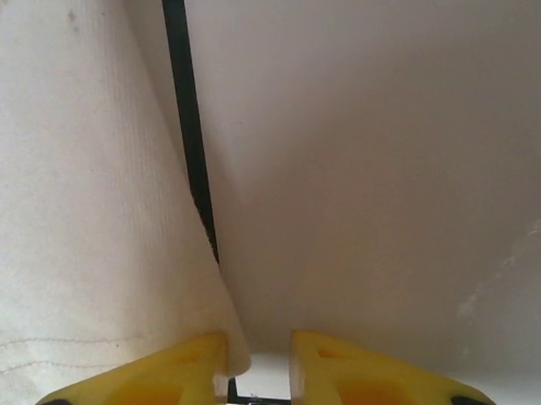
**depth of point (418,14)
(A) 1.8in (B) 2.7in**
(B) 2.7in

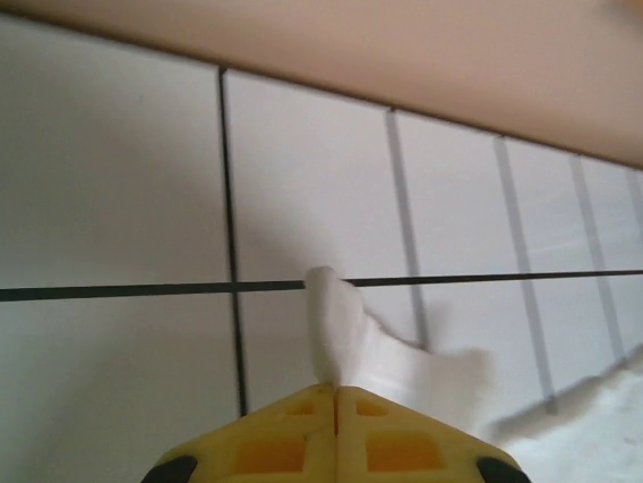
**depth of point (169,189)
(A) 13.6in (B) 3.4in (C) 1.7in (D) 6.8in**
(D) 6.8in

